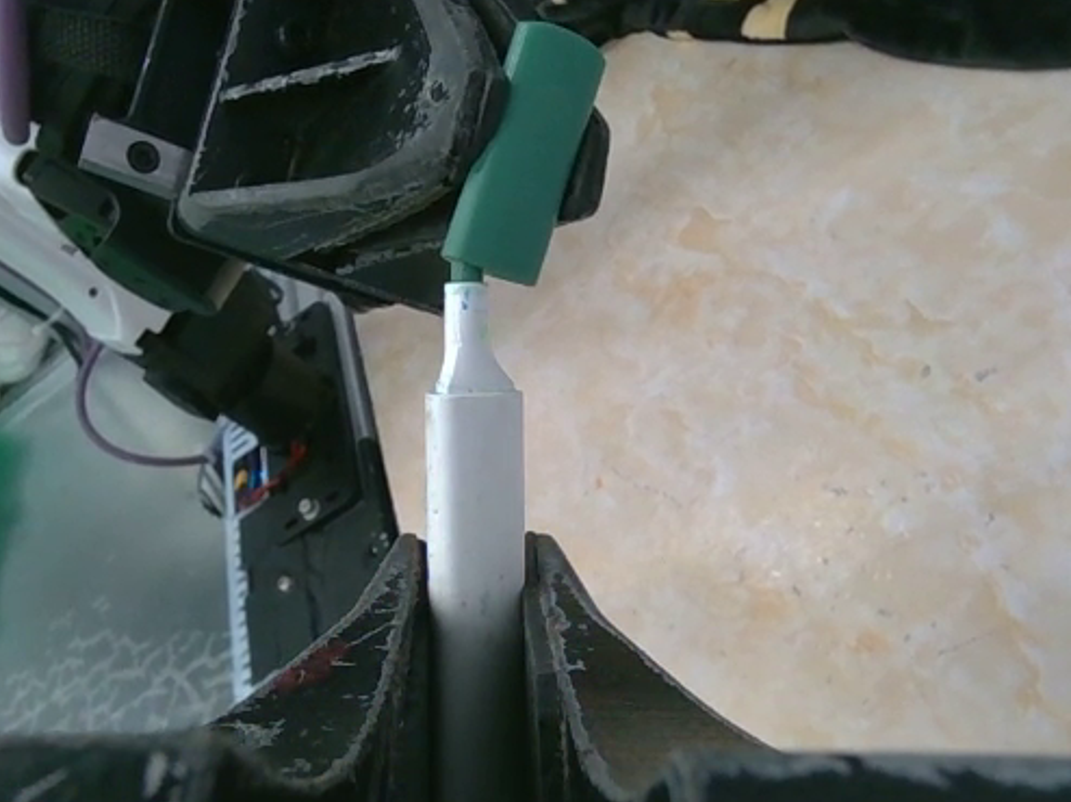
Operator: After mirroring the image left-to-right, which would appear higher, the teal cap located at [525, 148] or the white pen located at [473, 462]?
1. the white pen
2. the teal cap
Robot: 2.
Operator: If the photo were rotated 90 degrees clockwise, which would be further right: the white pen located at [473, 462] or the teal cap located at [525, 148]?
1. the white pen
2. the teal cap
Robot: 2.
